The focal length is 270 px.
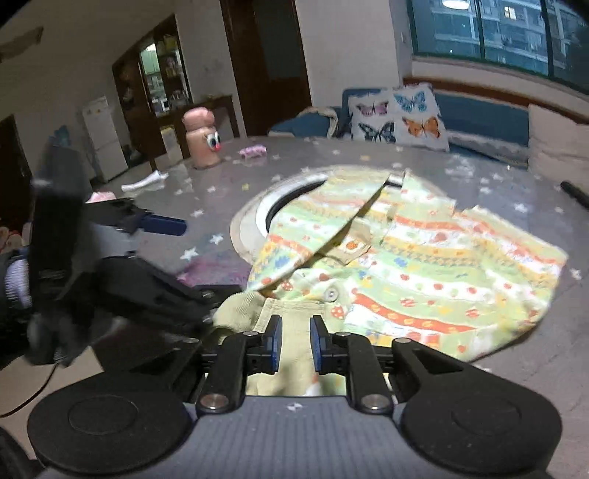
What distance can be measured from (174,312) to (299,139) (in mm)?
690

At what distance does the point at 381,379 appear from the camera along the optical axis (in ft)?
0.21

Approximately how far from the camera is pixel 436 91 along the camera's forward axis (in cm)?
142.4

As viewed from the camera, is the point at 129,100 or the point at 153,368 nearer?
the point at 153,368

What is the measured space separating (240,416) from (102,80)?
547.5 centimetres

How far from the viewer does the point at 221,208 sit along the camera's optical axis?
44.1cm

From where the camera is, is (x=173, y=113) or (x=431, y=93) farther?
(x=173, y=113)

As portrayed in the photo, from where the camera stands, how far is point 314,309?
0.22m

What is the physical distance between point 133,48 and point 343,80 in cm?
355.7

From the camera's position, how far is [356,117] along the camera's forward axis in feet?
5.18

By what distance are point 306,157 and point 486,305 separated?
49.6cm

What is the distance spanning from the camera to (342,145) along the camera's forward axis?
2.098 ft

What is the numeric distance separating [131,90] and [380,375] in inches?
196.39

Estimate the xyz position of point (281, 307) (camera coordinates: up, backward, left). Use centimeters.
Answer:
(-4.3, -22.2, 1.1)

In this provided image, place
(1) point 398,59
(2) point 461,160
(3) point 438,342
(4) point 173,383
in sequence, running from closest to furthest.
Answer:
(4) point 173,383, (3) point 438,342, (2) point 461,160, (1) point 398,59

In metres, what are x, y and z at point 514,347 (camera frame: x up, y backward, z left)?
(-0.078, -0.165, -0.184)

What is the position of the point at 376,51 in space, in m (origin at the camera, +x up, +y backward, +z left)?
(1.512, -1.551, -0.602)

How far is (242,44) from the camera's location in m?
2.13

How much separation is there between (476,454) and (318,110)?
6.715 ft

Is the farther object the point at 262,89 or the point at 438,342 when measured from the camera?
the point at 262,89

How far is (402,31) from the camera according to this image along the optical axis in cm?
150.5

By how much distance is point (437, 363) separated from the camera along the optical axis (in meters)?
0.07

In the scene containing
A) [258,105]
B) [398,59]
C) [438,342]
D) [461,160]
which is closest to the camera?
[438,342]
